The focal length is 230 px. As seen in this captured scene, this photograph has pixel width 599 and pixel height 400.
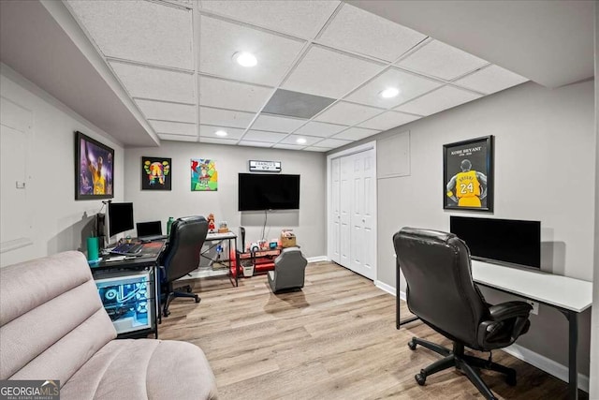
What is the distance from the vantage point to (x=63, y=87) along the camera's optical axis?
1.81m

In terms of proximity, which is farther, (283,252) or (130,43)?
(283,252)

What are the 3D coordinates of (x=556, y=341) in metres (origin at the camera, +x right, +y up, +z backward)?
(2.05, -1.13, -1.87)

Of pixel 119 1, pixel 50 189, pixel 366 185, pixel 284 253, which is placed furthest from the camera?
pixel 366 185

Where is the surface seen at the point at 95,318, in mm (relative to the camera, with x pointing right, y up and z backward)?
(-1250, -730, -1438)

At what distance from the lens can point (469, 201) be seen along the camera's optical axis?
2.46m

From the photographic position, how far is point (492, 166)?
2289 mm

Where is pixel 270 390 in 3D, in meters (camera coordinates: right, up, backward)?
(-0.21, -1.40, -1.72)

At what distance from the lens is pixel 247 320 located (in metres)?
2.69

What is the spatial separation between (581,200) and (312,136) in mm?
2997

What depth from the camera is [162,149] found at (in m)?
4.05

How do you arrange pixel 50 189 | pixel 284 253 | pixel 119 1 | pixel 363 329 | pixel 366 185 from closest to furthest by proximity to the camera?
pixel 119 1
pixel 50 189
pixel 363 329
pixel 284 253
pixel 366 185

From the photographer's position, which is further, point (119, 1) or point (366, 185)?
point (366, 185)

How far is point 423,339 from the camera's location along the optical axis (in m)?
2.29

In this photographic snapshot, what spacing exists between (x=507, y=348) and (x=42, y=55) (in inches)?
165

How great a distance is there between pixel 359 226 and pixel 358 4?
140 inches

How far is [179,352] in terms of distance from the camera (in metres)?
1.34

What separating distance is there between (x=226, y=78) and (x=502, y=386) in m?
3.19

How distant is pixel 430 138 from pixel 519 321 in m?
2.06

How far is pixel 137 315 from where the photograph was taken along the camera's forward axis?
227 cm

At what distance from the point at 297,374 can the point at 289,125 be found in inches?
110

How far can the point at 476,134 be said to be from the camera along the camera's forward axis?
2.42 metres
